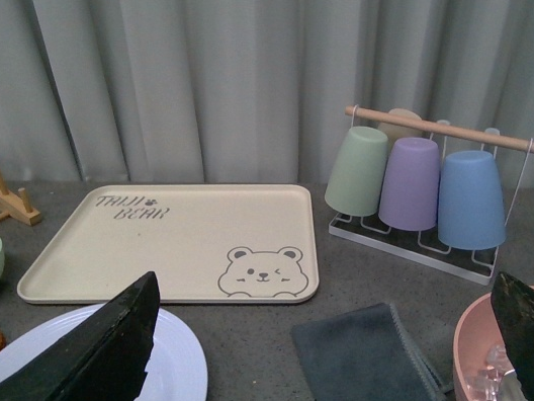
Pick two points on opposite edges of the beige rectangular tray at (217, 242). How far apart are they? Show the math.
Actual size: about 39.6 cm
Edge pixels: (49, 244), (315, 244)
Size in the image = 315 - 49 = 266 px
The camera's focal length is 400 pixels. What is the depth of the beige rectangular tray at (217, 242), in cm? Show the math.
Depth = focal length * actual size / size in the image = 400 * 39.6 / 266 = 59.5 cm
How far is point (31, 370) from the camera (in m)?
0.067
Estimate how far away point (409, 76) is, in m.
0.676
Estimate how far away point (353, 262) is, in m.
0.568
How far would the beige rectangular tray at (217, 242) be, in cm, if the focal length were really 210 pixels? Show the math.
Depth = focal length * actual size / size in the image = 210 * 39.6 / 266 = 31.3 cm
